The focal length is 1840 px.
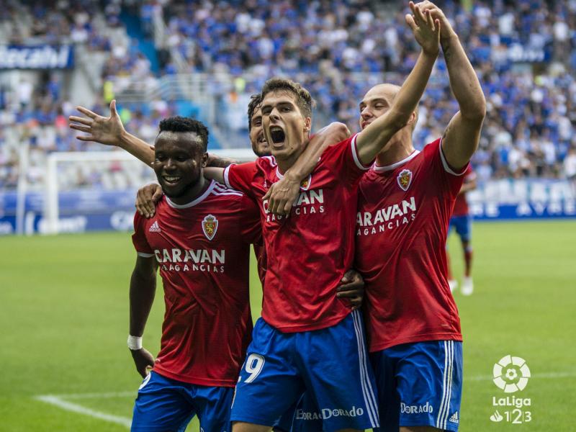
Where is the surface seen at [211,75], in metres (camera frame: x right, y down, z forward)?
(-3.05, -5.57, 73.31)

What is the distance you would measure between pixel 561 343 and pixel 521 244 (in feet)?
87.1

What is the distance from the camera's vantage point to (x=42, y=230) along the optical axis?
2329 inches

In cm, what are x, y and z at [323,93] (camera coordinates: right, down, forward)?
(142, -488, 7375)

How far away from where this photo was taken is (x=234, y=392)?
9.58 m

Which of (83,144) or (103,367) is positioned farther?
(83,144)

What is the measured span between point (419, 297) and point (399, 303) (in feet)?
0.35

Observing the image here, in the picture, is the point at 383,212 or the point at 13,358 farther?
the point at 13,358

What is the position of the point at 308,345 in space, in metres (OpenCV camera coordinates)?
(0.10, 0.63, 8.94)

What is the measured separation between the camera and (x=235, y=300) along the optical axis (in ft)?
32.3

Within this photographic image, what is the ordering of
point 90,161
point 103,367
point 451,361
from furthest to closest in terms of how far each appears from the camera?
point 90,161
point 103,367
point 451,361

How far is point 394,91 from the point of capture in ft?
32.9

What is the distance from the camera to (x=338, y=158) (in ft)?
30.5

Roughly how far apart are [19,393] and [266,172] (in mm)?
7862

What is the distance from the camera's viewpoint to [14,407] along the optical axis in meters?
16.0

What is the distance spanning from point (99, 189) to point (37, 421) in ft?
146

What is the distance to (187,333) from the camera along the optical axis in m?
9.80

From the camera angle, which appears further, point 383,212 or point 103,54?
point 103,54

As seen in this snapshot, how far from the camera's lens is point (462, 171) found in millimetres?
9344

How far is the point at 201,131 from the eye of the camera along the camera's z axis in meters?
10.1

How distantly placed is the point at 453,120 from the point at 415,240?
26.2 inches

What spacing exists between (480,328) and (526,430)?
919cm

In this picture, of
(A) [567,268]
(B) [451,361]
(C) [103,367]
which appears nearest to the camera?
(B) [451,361]
